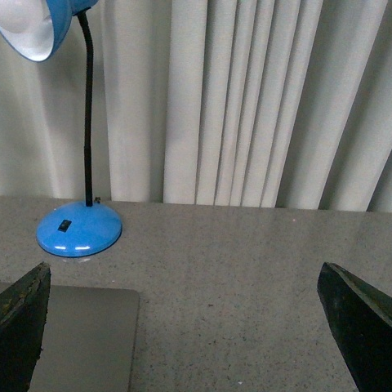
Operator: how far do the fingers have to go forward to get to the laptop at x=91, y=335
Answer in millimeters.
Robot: Approx. 165 millimeters
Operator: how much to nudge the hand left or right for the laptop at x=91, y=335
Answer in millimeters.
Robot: Left: 78 millimeters
